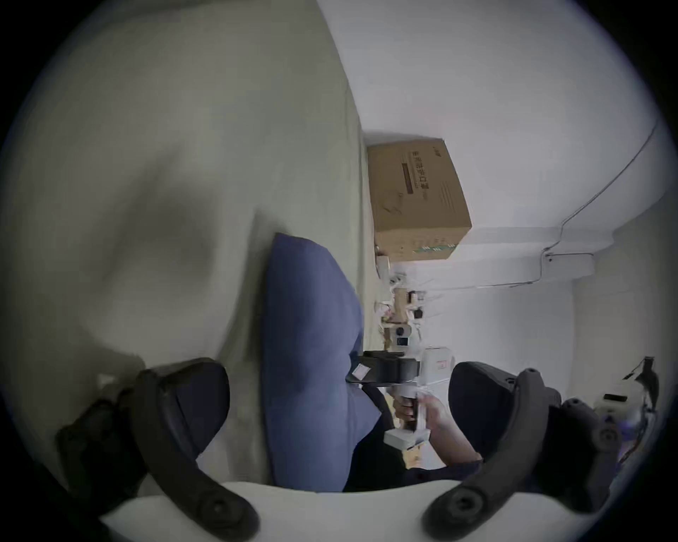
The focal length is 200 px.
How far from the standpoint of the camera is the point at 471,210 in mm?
1654

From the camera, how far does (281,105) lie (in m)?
0.118

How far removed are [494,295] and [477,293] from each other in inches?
12.98

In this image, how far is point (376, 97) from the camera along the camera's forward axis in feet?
2.356

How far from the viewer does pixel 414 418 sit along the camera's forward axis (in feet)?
0.907

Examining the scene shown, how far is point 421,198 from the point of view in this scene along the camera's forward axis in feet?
2.951

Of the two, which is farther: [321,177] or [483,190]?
[483,190]

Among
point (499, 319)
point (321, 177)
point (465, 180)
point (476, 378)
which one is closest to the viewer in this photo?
point (476, 378)

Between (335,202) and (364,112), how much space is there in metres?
0.920

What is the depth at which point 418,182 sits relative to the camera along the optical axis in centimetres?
92.2

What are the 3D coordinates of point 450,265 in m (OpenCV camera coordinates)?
(1.671, -0.092, 2.726)

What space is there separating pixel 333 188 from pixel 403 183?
0.831 m

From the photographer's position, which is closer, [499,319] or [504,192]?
[504,192]

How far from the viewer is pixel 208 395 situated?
55mm

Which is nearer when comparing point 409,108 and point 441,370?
point 441,370

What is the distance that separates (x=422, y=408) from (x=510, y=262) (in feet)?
11.460

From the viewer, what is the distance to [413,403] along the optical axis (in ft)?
0.929

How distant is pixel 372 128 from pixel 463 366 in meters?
1.208

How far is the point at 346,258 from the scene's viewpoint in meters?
0.324

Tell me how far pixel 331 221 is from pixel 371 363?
0.646ft

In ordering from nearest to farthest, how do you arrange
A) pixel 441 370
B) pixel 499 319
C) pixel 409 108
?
pixel 441 370, pixel 409 108, pixel 499 319

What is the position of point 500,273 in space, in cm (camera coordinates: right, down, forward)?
(255.5, 3.2, 253.5)

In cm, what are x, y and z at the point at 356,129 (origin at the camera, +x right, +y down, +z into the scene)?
(6.3, -51.2, 60.3)
